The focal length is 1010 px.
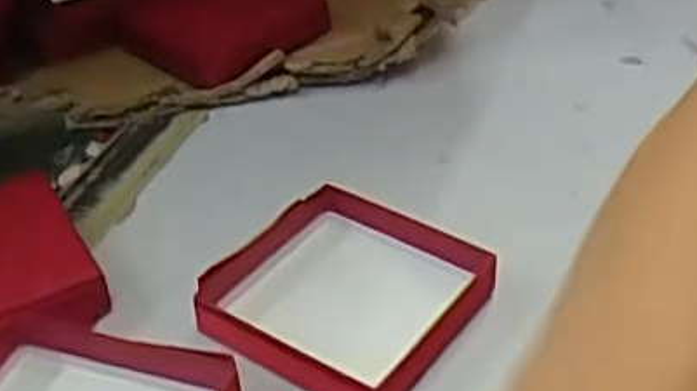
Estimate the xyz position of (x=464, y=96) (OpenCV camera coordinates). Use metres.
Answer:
(0.065, -0.055, 0.561)

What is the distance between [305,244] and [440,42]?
0.611ft

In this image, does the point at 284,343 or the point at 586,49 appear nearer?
the point at 284,343

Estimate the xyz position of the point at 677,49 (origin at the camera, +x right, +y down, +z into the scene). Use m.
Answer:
(0.196, -0.087, 0.598)

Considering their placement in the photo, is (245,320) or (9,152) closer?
(245,320)

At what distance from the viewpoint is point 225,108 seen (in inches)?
21.87

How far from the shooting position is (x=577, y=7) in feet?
2.088

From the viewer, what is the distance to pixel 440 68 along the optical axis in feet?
1.880

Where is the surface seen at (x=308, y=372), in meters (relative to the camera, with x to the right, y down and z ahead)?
(-0.015, 0.068, 0.389)

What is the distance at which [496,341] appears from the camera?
0.419 metres

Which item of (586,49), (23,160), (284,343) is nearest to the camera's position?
(284,343)

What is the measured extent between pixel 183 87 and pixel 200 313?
179 mm

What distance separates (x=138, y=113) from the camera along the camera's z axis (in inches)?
21.87

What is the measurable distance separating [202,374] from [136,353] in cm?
2.9

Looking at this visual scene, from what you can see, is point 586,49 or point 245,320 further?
point 586,49

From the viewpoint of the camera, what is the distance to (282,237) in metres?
0.447

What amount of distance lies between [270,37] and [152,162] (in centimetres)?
10.9

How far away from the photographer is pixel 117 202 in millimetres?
498

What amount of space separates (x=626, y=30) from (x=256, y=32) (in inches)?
9.00

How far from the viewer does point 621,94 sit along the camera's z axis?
0.573 meters

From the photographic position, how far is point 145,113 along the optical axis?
0.554 m

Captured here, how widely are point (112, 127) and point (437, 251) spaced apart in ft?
0.691

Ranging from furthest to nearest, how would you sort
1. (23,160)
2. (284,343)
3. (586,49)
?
(586,49) > (23,160) > (284,343)
